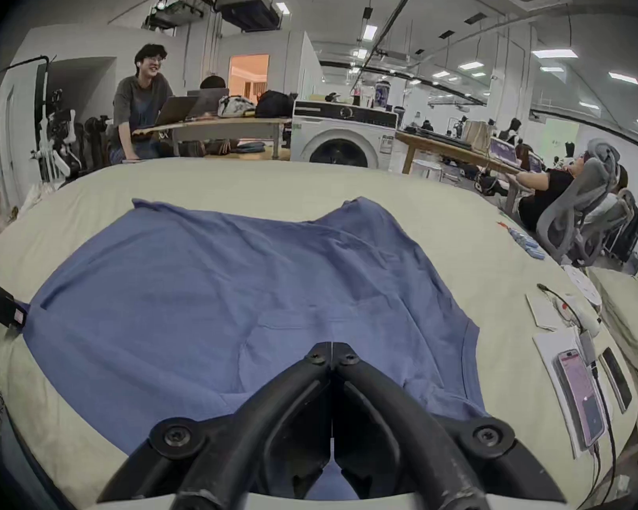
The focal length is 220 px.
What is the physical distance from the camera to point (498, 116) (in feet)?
12.245

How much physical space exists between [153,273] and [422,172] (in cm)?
230.9

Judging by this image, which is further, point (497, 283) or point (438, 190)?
point (438, 190)

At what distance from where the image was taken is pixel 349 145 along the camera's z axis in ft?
3.838

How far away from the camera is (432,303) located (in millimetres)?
266

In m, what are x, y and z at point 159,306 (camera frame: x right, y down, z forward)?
(-0.198, 0.064, 0.229)

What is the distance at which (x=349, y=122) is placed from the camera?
42.31 inches

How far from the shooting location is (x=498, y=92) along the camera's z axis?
11.463 ft

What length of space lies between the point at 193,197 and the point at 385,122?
106.3 centimetres

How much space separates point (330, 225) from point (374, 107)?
1106 millimetres

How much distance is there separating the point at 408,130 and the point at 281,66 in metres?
5.394

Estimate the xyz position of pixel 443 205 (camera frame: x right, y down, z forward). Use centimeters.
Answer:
(40.2, -16.0, 64.1)

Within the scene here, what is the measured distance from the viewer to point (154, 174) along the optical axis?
0.682 metres

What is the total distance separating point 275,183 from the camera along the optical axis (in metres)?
0.630

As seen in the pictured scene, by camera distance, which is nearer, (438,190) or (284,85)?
(438,190)

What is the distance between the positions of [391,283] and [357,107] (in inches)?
44.20

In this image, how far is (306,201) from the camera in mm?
528

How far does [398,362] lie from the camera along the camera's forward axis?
20.5 centimetres

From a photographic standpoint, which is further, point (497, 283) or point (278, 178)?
point (278, 178)

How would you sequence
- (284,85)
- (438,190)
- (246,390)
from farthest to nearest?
(284,85) → (438,190) → (246,390)

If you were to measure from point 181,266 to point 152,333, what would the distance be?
12.2 cm

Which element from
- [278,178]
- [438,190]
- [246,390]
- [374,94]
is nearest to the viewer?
[246,390]

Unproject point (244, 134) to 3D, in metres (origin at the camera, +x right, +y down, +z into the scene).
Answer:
(-0.457, -0.716, 1.172)
